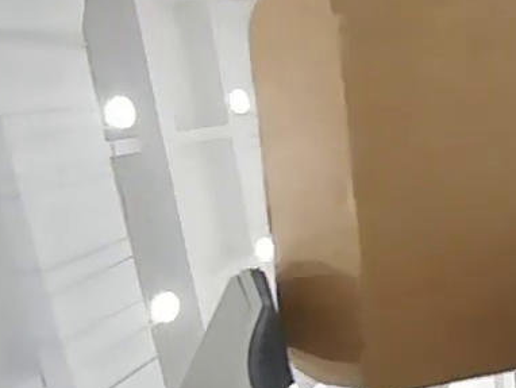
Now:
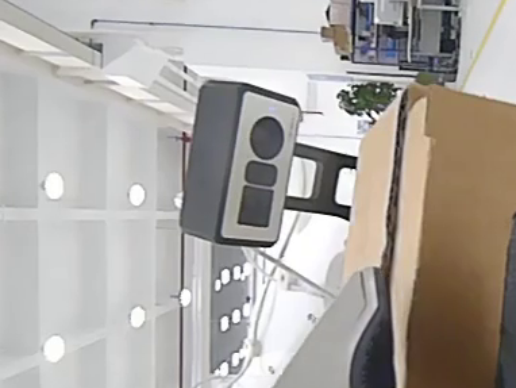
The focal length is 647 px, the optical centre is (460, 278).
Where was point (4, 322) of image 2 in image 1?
[222, 229]
